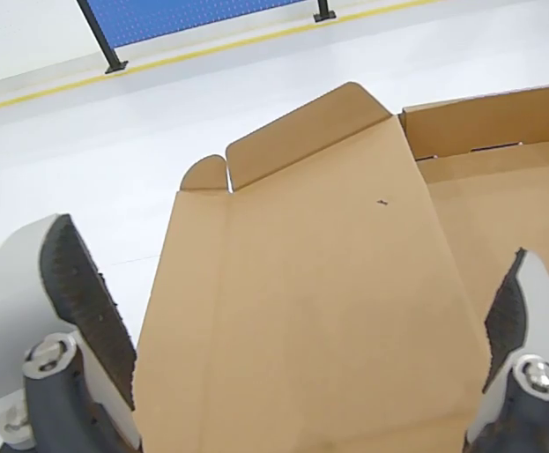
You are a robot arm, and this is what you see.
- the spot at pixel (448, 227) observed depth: 39.7 centimetres
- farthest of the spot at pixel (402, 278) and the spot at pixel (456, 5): The spot at pixel (456, 5)
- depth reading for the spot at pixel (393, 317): 27.6 centimetres
